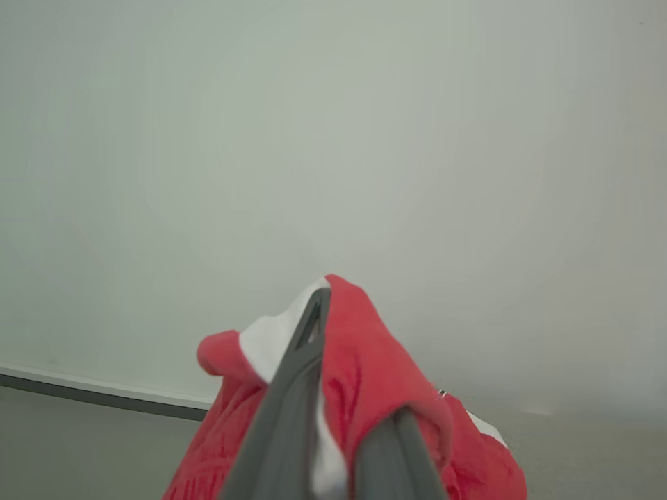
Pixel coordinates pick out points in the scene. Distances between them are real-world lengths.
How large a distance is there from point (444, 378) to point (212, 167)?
61.0 centimetres

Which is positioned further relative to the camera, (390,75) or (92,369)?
(92,369)

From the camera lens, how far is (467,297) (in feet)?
2.079

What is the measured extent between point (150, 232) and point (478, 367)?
2.304 ft

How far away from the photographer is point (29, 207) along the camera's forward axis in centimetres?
66.2

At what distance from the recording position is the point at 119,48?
0.577m

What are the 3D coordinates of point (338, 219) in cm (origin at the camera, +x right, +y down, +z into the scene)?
(0.7, -5.4, 61.9)

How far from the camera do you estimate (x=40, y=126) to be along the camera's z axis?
62.1cm

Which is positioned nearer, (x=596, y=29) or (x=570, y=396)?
(x=596, y=29)

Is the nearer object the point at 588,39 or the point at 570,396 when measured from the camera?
the point at 588,39

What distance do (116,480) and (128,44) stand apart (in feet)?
2.565

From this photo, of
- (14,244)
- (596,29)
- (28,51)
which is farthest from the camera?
(14,244)

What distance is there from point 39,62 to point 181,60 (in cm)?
25.8

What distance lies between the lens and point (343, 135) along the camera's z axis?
0.582 m

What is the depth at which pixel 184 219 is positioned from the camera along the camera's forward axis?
644 mm

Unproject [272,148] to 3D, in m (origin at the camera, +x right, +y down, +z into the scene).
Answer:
(-0.106, -0.172, 0.597)

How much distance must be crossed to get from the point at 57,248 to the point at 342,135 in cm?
60.6

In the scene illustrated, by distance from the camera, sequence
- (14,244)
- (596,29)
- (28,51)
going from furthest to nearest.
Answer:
(14,244), (28,51), (596,29)

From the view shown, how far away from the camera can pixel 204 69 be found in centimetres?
57.4

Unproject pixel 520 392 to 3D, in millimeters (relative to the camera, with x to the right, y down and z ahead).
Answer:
(393, 298, 675)

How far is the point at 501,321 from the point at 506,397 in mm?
185

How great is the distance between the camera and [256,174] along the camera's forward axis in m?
0.611

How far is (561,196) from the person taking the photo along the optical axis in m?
0.573
